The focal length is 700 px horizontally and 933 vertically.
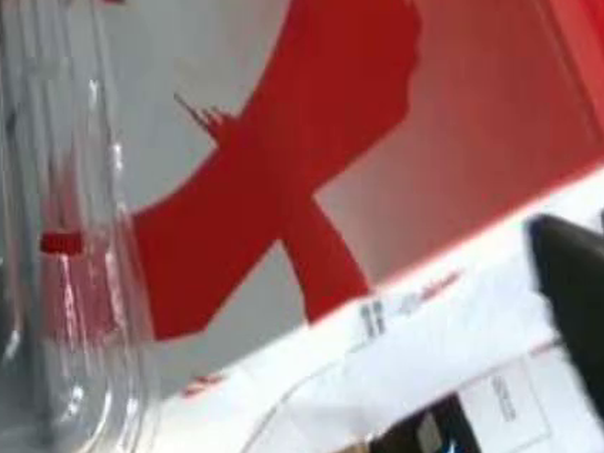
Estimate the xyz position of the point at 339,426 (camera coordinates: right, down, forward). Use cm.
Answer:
(2.2, 9.6, 44.7)

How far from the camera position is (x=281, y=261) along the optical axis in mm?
306

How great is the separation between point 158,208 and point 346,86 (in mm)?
96

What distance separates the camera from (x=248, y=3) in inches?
13.13

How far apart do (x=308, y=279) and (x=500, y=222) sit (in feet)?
0.264

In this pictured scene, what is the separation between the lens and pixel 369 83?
0.314 metres

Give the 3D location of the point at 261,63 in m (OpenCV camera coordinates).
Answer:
(-0.020, -0.057, 0.326)

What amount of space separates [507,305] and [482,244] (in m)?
0.105

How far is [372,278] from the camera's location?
0.980 feet

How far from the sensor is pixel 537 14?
0.307 meters

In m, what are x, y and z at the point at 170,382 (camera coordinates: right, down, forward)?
(-0.059, 0.052, 0.303)

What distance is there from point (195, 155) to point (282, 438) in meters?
0.160

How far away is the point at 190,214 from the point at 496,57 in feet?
0.468

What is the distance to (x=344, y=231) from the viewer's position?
30.4cm

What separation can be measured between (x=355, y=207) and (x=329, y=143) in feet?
0.082

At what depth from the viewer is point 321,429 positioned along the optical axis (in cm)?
43.5

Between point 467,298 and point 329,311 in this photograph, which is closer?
point 329,311

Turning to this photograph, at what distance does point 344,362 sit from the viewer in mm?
364

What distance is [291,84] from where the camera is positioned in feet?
1.052
